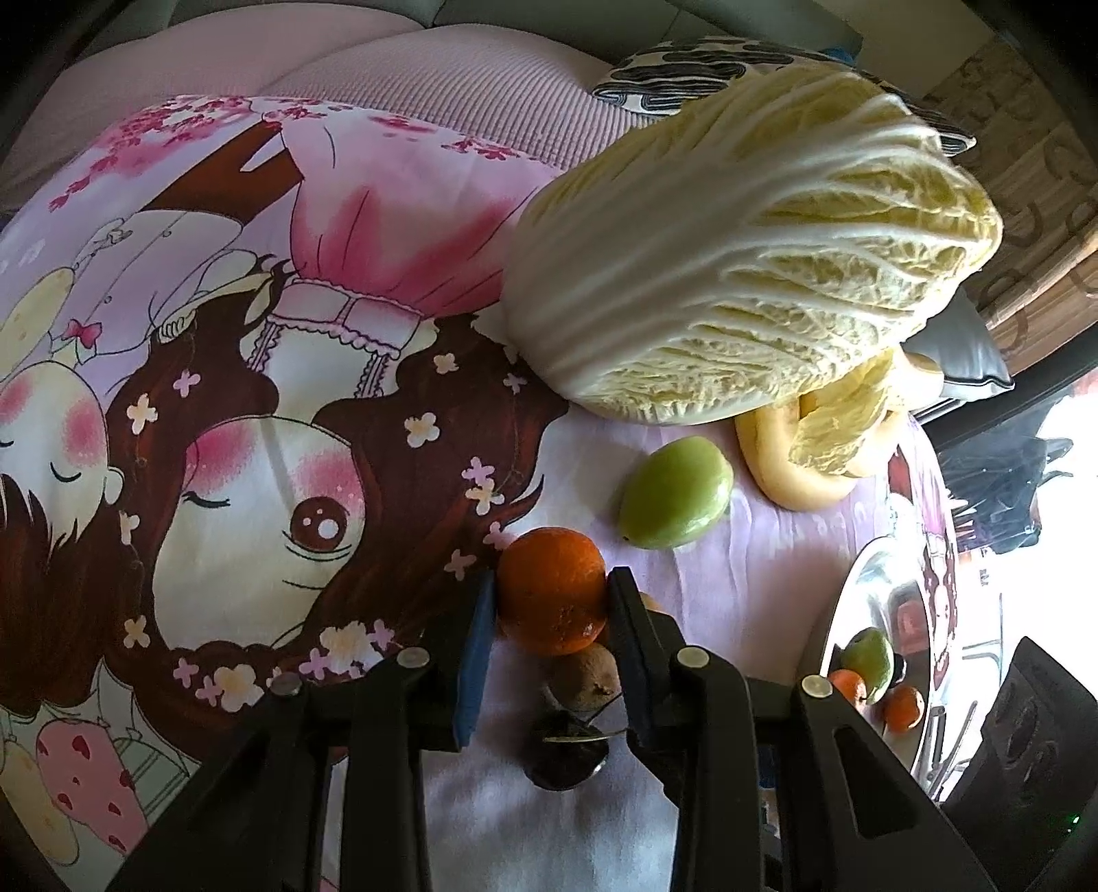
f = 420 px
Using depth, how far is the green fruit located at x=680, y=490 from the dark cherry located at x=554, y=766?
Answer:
around 10.8 cm
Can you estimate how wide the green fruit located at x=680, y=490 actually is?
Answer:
around 3.6 cm
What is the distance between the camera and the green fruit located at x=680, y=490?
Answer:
around 15.1 cm
